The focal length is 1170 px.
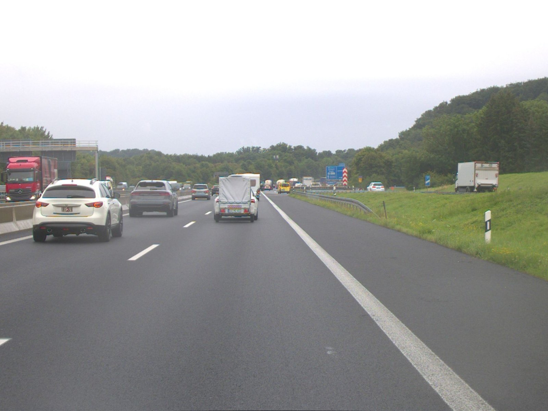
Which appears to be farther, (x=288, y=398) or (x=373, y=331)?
(x=373, y=331)

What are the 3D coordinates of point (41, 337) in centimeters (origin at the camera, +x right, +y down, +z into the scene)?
(-231, 130, 1166)

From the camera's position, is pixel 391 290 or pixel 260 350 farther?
pixel 391 290

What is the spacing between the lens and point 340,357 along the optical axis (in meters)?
10.4

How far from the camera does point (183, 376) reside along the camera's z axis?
30.4 feet

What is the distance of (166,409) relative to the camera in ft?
26.3

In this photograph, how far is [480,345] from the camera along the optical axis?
11200 millimetres

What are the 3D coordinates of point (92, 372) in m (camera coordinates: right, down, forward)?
(-1.47, 1.35, 9.54)

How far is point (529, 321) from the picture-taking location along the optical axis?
527 inches

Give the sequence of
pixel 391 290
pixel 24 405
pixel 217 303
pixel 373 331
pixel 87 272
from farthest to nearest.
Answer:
pixel 87 272 > pixel 391 290 > pixel 217 303 > pixel 373 331 > pixel 24 405

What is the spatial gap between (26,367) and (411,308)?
6070 mm

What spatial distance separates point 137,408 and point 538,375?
3450 mm

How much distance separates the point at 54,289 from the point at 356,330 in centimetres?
595

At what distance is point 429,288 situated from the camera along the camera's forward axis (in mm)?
17401

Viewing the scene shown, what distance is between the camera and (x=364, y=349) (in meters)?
10.9

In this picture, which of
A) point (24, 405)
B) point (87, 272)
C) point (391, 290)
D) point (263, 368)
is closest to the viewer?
point (24, 405)

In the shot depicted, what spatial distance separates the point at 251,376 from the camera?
30.7 feet

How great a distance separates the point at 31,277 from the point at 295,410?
11.4 meters

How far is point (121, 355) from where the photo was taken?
1059cm

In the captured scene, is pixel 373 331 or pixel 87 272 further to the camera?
pixel 87 272

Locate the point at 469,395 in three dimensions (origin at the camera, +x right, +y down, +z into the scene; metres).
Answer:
(1.43, 1.38, 8.65)

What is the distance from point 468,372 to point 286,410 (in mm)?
2263

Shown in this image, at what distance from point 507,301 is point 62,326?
612 cm
